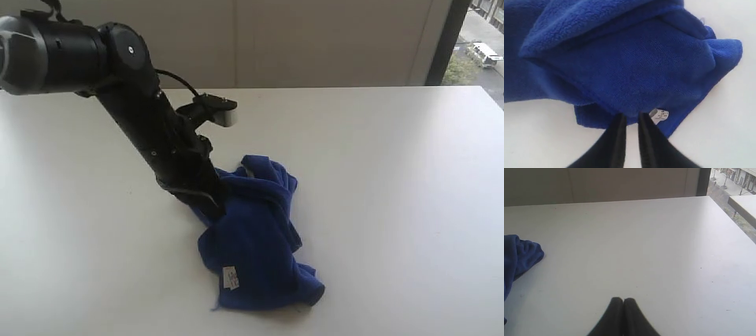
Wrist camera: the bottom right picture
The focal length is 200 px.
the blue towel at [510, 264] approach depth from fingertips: 25.3 cm
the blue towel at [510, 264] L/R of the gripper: Left
